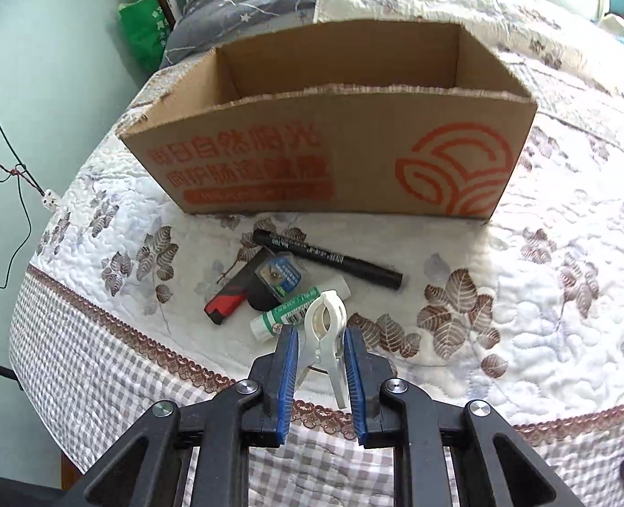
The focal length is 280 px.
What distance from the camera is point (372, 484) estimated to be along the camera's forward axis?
0.133m

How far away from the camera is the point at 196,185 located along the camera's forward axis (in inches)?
9.51

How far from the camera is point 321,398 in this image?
178 millimetres

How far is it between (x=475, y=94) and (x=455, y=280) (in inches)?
5.43

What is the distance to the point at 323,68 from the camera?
1.024ft

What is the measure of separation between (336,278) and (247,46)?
325 millimetres

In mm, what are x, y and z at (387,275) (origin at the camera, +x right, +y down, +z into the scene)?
(57, 16, 204)

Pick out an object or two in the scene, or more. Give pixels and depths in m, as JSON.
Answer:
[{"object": "cardboard box", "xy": [345, 154], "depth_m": 0.185}, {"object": "white clothes peg", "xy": [325, 326], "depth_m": 0.125}]

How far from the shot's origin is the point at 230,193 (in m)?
0.246

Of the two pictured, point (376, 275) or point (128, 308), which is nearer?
point (376, 275)

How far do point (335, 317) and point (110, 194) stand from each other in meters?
0.428

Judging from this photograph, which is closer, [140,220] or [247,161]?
[247,161]

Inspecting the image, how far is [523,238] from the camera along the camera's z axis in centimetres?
20.0

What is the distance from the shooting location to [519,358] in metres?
0.156

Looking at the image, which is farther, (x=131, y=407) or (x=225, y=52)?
(x=225, y=52)

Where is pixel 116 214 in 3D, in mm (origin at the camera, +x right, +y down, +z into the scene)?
(-282, -58, 328)

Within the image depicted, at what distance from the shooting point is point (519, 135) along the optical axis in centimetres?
13.2

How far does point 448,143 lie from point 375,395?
15.8cm
